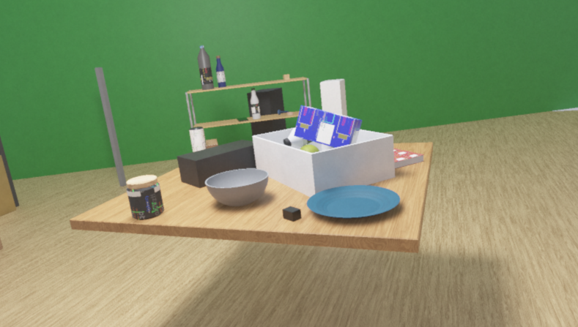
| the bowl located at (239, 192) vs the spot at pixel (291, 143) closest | the bowl located at (239, 192) |
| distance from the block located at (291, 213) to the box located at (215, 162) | 0.4 m |
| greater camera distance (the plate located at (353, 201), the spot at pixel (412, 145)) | the spot at pixel (412, 145) |
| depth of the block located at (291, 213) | 0.9 m |
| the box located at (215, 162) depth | 1.3 m |
